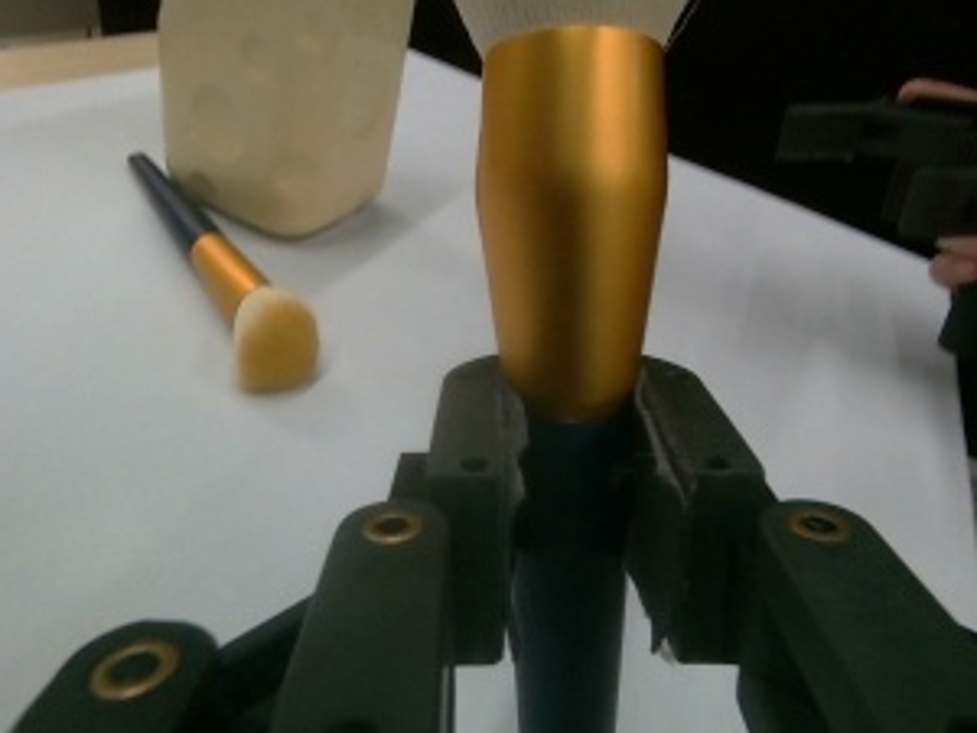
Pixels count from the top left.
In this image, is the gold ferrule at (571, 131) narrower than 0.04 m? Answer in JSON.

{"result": true}

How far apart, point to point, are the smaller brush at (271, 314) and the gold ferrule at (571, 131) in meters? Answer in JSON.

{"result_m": 0.183}

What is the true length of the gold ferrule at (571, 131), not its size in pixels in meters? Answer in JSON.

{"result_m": 0.041}

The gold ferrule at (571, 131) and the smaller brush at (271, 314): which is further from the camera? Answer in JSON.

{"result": "smaller brush"}

